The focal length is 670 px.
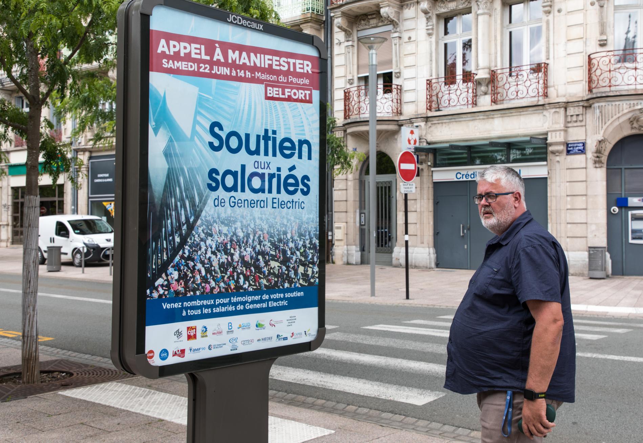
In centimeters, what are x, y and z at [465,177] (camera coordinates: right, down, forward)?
(452, -137, 2100)

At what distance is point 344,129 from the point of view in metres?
23.7

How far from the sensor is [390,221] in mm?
22938

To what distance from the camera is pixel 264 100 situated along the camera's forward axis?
11.6ft

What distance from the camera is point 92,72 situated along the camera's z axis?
842cm

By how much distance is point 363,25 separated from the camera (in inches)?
934

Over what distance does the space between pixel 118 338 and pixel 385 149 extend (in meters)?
20.4

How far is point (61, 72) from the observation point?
23.8 ft

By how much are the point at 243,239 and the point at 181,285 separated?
1.39 ft

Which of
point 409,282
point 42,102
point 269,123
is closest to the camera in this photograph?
point 269,123

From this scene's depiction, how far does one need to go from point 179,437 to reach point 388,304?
9.10m

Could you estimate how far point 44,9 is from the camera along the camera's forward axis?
6672mm

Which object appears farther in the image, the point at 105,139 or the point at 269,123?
the point at 105,139

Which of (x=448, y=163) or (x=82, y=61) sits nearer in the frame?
(x=82, y=61)

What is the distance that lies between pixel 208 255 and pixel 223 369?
60cm

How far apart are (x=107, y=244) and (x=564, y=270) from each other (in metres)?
23.8

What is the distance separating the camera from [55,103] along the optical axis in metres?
12.3

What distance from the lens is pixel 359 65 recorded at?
2395 centimetres

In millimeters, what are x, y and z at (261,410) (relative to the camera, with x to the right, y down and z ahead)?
(-318, 1003, 3553)

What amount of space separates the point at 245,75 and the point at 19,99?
3820 centimetres

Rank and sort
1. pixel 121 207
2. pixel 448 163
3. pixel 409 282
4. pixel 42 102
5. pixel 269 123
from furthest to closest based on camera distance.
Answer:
pixel 448 163 → pixel 409 282 → pixel 42 102 → pixel 269 123 → pixel 121 207

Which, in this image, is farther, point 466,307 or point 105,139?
point 105,139

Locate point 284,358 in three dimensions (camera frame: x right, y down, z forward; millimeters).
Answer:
(-450, 1662, 8172)
